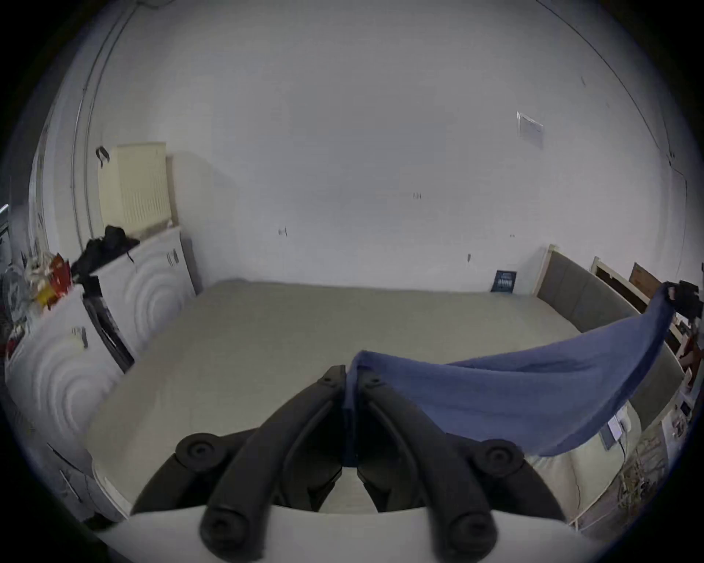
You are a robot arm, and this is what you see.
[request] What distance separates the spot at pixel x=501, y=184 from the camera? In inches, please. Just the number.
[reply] 31.9
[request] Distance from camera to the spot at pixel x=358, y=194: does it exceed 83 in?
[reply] no
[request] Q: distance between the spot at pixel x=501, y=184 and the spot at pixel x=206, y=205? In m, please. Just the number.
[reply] 1.553
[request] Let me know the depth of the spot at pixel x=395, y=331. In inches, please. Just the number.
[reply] 29.7
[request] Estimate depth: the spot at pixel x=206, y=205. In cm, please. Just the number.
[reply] 90.0
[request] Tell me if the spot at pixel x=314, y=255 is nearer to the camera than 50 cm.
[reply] no
